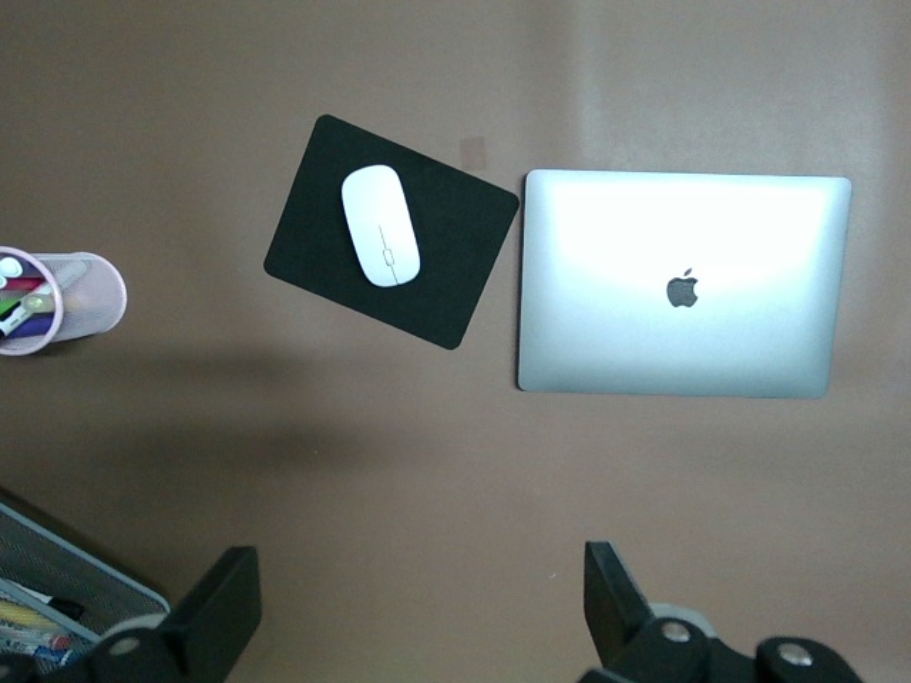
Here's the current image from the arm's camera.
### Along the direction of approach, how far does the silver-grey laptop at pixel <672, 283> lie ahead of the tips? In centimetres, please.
36.7

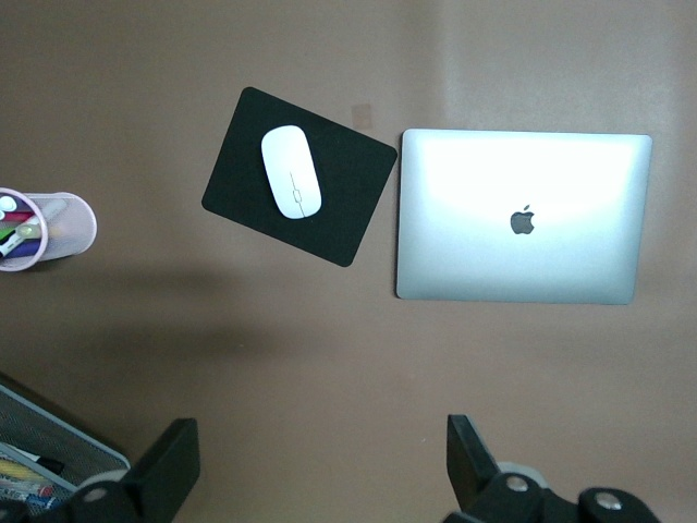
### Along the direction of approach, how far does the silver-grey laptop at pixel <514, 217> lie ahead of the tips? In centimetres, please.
36.7

